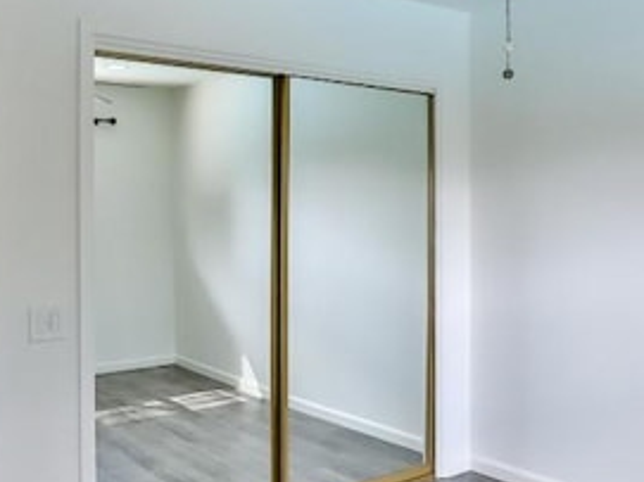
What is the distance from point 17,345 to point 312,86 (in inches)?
69.0

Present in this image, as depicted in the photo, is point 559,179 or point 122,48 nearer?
point 122,48

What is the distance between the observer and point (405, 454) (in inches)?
165

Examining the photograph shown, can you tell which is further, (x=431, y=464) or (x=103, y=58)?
(x=431, y=464)

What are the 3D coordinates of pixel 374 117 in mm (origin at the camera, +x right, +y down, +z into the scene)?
(271, -638, 3983)

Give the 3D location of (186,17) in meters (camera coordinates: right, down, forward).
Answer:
(-0.55, -0.91, 3.15)

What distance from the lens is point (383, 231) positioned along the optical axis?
410 centimetres

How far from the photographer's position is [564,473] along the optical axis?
12.5 feet

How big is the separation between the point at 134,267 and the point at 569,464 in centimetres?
231

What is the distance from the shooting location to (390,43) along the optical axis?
386cm

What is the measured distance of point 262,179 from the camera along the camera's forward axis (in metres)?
3.74

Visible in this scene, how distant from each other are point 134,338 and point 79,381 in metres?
0.92

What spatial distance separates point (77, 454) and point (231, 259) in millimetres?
1260

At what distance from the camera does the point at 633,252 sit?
136 inches

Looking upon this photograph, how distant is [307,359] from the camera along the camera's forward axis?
386 centimetres

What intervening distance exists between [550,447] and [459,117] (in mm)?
1752

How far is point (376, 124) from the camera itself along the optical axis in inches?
157

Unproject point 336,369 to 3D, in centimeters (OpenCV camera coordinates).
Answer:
(8, 65, 402)

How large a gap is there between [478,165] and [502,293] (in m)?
0.69

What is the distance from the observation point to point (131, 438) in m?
3.91
